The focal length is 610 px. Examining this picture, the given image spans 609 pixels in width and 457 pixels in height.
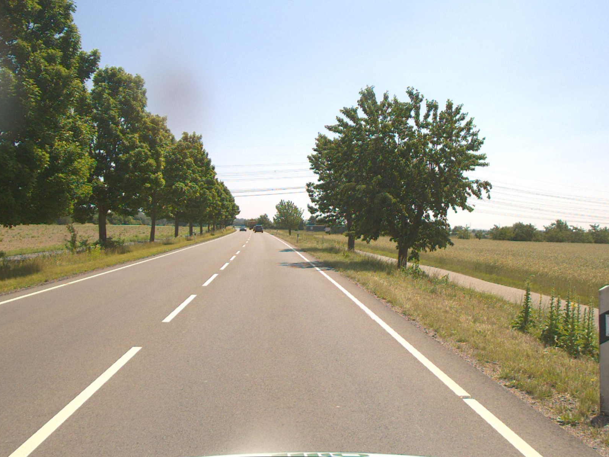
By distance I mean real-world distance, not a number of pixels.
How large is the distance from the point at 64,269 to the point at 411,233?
14.7 meters

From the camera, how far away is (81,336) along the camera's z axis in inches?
329

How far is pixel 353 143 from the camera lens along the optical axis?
92.8 feet

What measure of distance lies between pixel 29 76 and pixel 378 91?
49.9 feet

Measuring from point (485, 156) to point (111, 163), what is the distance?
18895 mm

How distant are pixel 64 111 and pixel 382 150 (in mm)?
12684

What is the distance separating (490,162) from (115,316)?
767 inches

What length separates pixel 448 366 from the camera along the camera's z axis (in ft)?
22.6

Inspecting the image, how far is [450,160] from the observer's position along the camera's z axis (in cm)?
2526

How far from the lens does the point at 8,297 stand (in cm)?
1249

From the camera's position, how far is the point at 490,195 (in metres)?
25.7

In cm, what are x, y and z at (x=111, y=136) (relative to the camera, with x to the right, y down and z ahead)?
(-1029, -465, 3245)

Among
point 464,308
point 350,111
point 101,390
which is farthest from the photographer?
point 350,111

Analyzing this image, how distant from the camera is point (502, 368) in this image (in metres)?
6.71

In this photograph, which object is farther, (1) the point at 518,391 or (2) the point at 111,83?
(2) the point at 111,83

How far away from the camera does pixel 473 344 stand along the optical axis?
8.39m

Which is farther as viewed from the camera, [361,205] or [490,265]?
[490,265]

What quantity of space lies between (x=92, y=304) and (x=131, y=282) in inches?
170

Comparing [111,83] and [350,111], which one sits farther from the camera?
[111,83]

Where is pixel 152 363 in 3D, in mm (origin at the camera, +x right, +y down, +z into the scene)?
(-1683, 1432, 6791)

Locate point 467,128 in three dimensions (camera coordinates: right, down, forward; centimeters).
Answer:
(724, -423, 2750)

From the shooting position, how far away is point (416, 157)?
87.8ft

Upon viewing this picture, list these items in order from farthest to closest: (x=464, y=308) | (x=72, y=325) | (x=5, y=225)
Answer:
(x=5, y=225), (x=464, y=308), (x=72, y=325)
